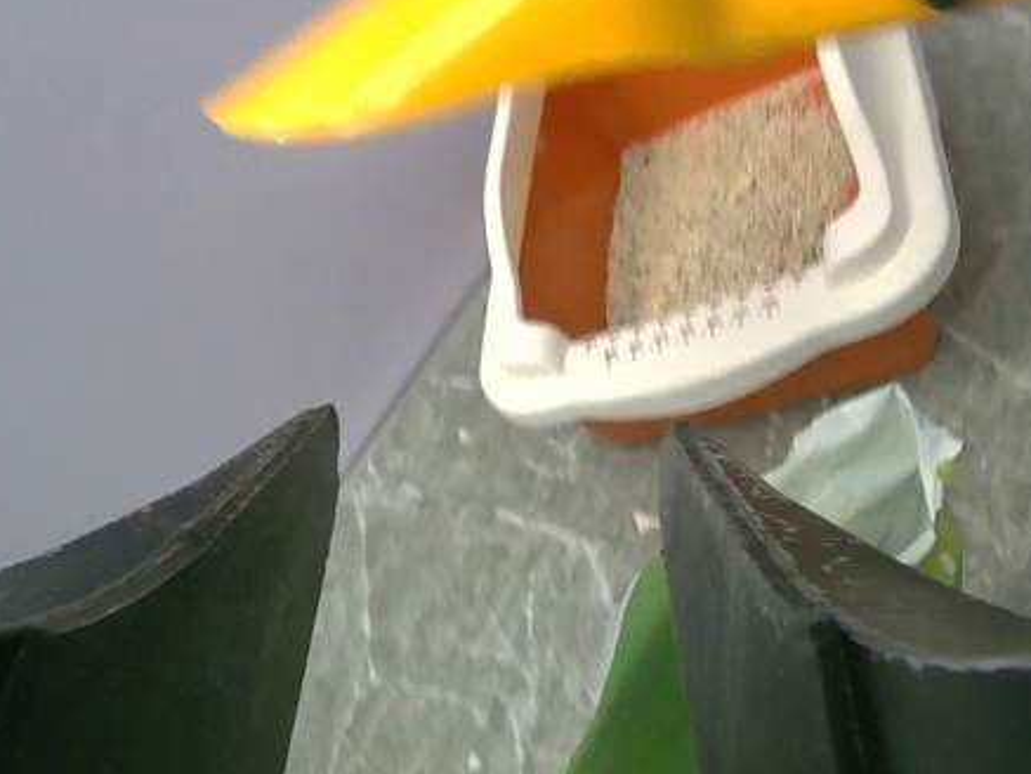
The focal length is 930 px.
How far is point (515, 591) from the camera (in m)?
0.613
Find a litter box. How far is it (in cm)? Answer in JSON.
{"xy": [845, 324], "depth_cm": 45.2}
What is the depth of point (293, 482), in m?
0.121
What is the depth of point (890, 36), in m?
0.540
